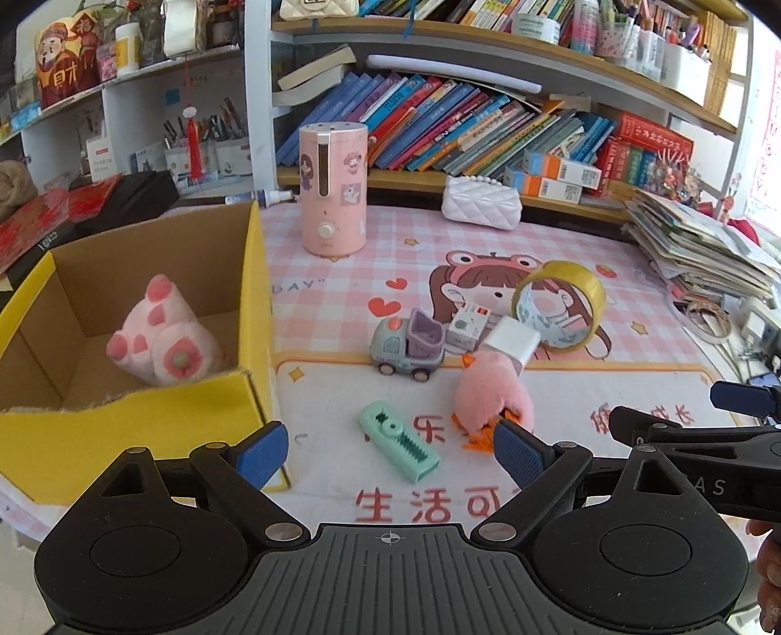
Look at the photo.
### If you stood in front of the camera, facing it, which way, right or left, would you turn your head to look straight at the yellow cardboard box located at column 223, row 267?
(1) left (2) right
(2)

### If this photo were flipped left-to-right, would the pink plush toy located at column 161, row 345 be to the left or right of the pink humidifier located at column 332, row 159?
(1) left (2) right
(2)

### Sweeping upward from the bottom border of the picture, would the pink humidifier located at column 332, row 159 be reached after the pink plush toy located at column 161, row 345?
(1) yes (2) no
(1)

### Which direction word would mislead someone about where the small toy truck located at column 405, row 345 is relative to the pink plush toy located at column 161, row 345, left or right?
(1) left (2) right
(1)

### Which way should the wrist camera pan, right or left, to bring the yellow cardboard box located at column 223, row 267 to the middle of the image?
(1) right (2) left
(2)

### If a robot cleared objects in order of distance from the camera, nearest first, would the pink humidifier located at column 332, row 159 be cleared before the pink plush toy located at column 161, row 345?
(1) no (2) yes
(1)

